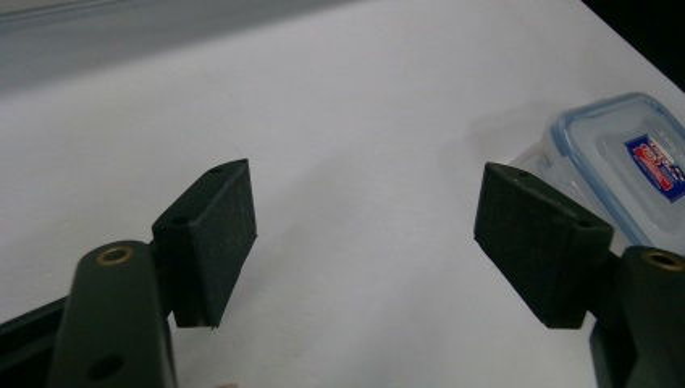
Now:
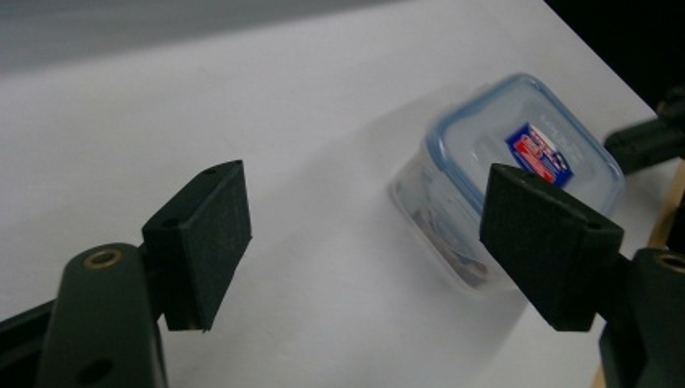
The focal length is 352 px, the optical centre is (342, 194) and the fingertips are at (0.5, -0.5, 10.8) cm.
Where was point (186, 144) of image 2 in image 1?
[191, 148]
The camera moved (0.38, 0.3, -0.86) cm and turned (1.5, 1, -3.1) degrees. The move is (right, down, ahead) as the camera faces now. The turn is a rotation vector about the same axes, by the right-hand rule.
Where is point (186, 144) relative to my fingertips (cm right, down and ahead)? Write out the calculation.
Match in image 1: (191, 148)
Lens distortion: small
Corrected for the turn = (191, 148) rotated by (-1.5, -1, 3.1) degrees = (187, 149)
Shift in y = 149 - 144 = 5 px, too small to triangulate
Depth by eye ≈ 16.0 cm
Right of the camera = (x - centre x) * depth / focal length = (186 - 342) * 16.0 / 352 = -7.1 cm
Down from the camera = (y - centre y) * depth / focal length = (144 - 194) * 16.0 / 352 = -2.3 cm
From the fingertips = (right, down, depth) - fingertips = (-7.1, -2.3, 16.0) - (0.5, -0.5, 10.8) = (-7.6, -1.8, 5.2) cm
Between the fingers? no
